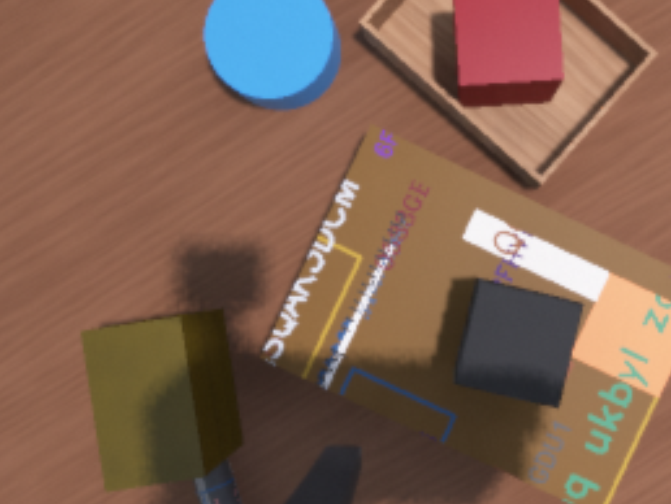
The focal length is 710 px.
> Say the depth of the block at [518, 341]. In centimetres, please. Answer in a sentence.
The block at [518, 341] lies at roughly 27.8 centimetres from the camera.
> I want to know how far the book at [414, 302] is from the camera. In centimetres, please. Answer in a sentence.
From where the picture was taken, the book at [414, 302] is about 32.9 centimetres away.
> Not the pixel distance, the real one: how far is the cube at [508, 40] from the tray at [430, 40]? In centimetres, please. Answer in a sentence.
The actual distance between the cube at [508, 40] and the tray at [430, 40] is close to 6.0 centimetres.
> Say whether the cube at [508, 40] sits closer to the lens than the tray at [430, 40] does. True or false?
true
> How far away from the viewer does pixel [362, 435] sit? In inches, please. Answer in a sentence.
The z-distance from the camera to pixel [362, 435] is 14.1 inches.
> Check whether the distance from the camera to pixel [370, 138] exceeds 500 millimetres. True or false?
false
